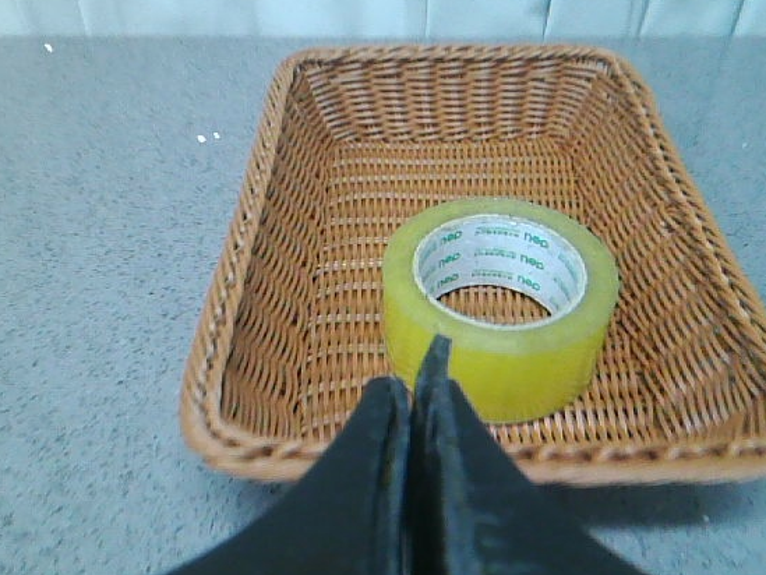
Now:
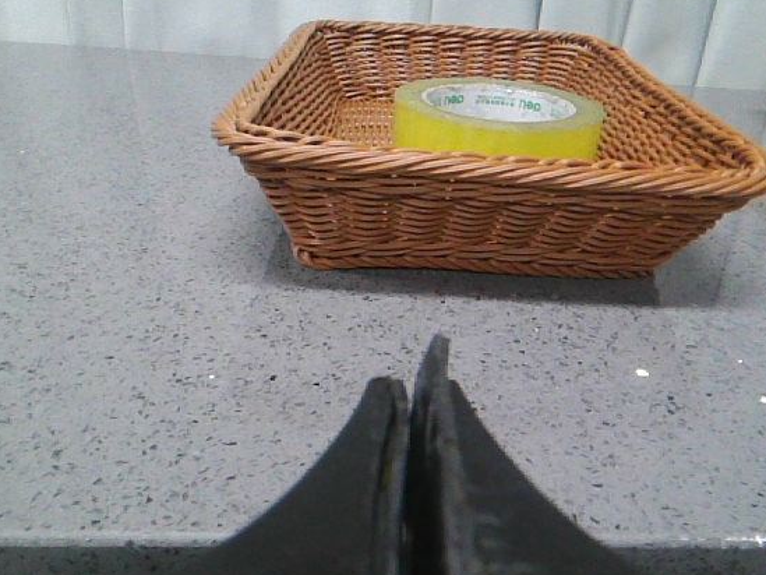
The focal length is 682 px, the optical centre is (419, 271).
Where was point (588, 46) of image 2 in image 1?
[608, 70]
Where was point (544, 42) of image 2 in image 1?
[558, 61]
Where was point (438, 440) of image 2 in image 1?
on the gripper
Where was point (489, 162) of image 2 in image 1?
hidden
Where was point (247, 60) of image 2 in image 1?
[224, 38]
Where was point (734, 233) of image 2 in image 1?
hidden
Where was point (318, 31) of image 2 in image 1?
[298, 69]
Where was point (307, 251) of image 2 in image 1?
hidden
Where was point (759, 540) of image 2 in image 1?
out of view
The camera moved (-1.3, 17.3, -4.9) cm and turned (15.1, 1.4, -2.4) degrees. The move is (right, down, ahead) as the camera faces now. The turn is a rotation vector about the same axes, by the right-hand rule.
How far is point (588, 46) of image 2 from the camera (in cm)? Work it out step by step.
In image 1: (608, 70)
Lens distortion: small
With the camera's turn undone = (608, 70) rotated by (-15.1, -1.4, 2.4) degrees = (587, 263)
Parallax in y = 263 - 46 = 217 px
Pixels from centre = 263 - 271 = -8 px
Depth = (focal length * move down - pixels from centre * move ahead) / parallax = (682 * 17.3 - (-8) * (-4.9)) / 217 = (11798.6 - 39.2) / 217 = 11759.4 / 217 = 54.2 cm
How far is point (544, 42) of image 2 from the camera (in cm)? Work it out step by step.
In image 1: (558, 61)
Lens distortion: small
With the camera's turn undone = (558, 61) rotated by (-15.1, -1.4, 2.4) degrees = (540, 253)
Parallax in y = 253 - 42 = 211 px
Pixels from centre = 253 - 271 = -18 px
Depth = (focal length * move down - pixels from centre * move ahead) / parallax = (682 * 17.3 - (-18) * (-4.9)) / 211 = (11798.6 - 88.2) / 211 = 11710.4 / 211 = 55.5 cm
